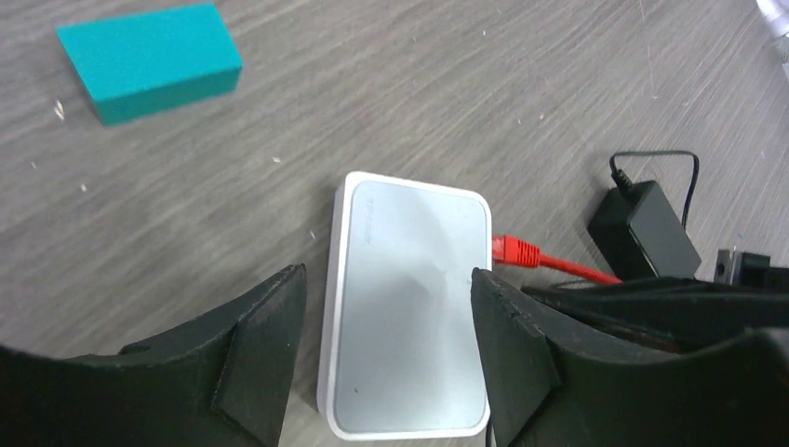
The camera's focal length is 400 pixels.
**Question:** Find the left/right offset of the black power brick located at [636, 228] relative to the tips of the gripper.
A. 15.2 centimetres left B. 15.2 centimetres right
**Answer:** B.

**Question:** Which way, and how far, should the hand shift sideways to be centered on the teal block?
A. 7.8 centimetres right B. 7.8 centimetres left
**Answer:** B.

**Question:** how much further does the gripper need to advance to be level with the teal block
A. 2.2 centimetres B. 4.7 centimetres
**Answer:** B.

**Question:** Along the direction of approach, how far does the black power brick located at [636, 228] lie ahead of the tips?
A. 7.4 centimetres B. 11.3 centimetres
**Answer:** A.

